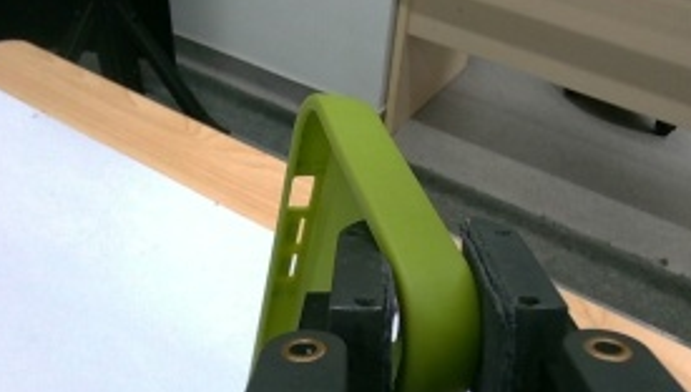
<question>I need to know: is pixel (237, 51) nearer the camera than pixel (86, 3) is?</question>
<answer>no</answer>
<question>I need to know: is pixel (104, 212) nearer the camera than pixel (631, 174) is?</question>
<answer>yes</answer>
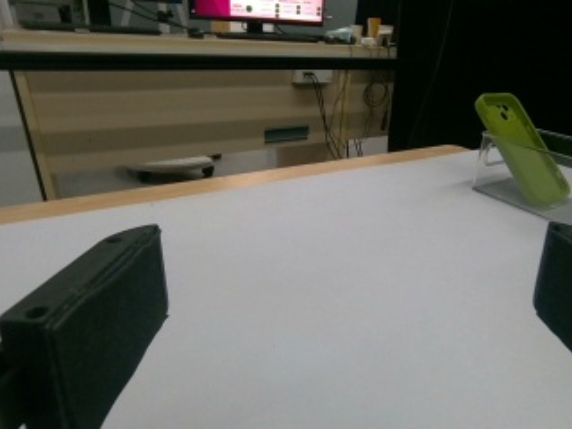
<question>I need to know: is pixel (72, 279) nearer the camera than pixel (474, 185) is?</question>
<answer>yes</answer>
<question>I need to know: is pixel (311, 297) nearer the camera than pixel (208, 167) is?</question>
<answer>yes</answer>
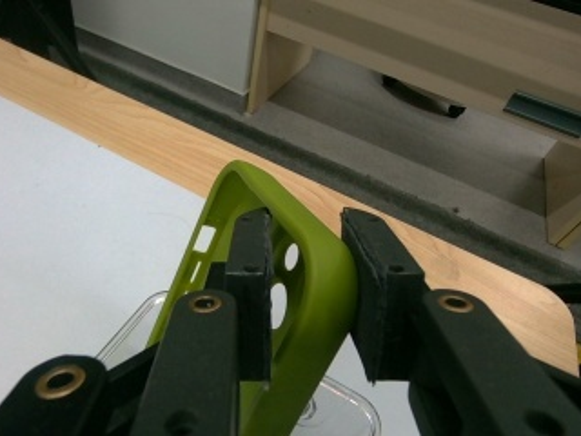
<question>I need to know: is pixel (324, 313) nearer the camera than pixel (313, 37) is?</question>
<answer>yes</answer>
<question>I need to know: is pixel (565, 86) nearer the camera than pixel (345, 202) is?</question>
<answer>no</answer>
